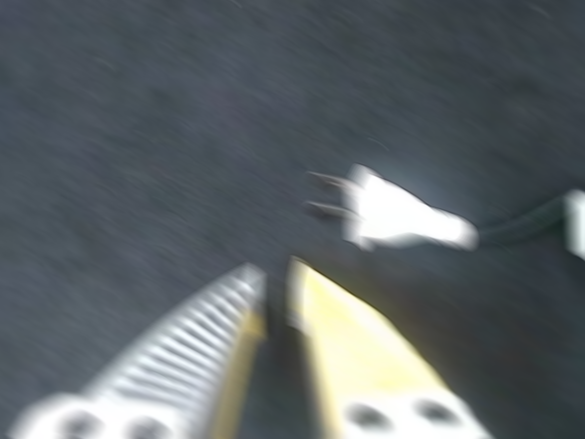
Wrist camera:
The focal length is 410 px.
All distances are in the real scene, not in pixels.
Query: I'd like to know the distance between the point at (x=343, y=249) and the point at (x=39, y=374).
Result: Estimated: 111 mm.
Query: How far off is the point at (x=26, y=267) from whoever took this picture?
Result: 144 mm from the camera.
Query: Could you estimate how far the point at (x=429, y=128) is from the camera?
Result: 147 mm or so.
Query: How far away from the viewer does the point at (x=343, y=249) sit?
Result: Somewhere near 143 mm.
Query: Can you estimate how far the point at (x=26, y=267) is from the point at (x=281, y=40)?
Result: Best guess: 120 mm.
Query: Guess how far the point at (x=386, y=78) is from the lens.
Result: Somewhere near 149 mm.
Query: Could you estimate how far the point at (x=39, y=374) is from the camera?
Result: The depth is 140 mm.
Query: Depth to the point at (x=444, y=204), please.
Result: Approximately 144 mm.
